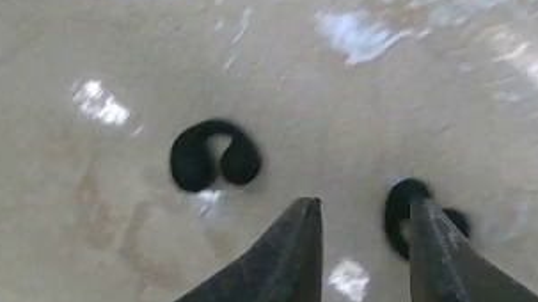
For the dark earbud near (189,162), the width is 18 millimetres.
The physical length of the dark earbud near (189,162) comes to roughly 26 millimetres.
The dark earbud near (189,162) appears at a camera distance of 210 millimetres.
